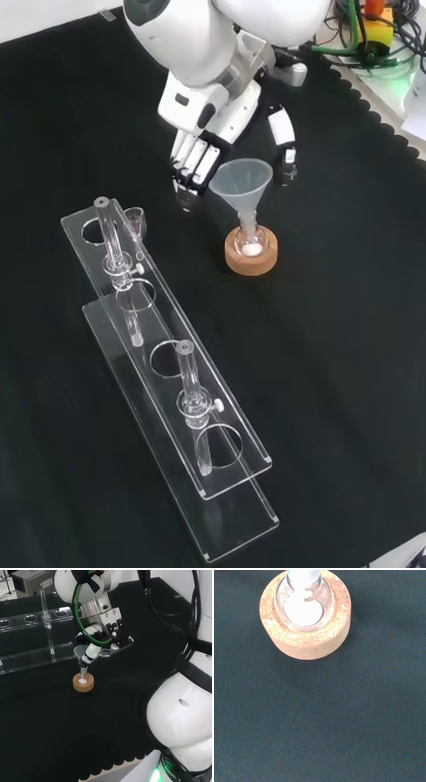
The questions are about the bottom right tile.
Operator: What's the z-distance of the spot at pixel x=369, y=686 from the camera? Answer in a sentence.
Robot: I'd estimate 9.3 inches.
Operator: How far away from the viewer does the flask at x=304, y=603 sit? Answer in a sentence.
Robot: It's about 8.5 inches away.
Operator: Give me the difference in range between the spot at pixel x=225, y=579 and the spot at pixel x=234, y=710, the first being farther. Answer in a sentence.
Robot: It's 1.6 inches farther away.
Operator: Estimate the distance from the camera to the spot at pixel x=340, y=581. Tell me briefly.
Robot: About 9.3 inches from the camera.
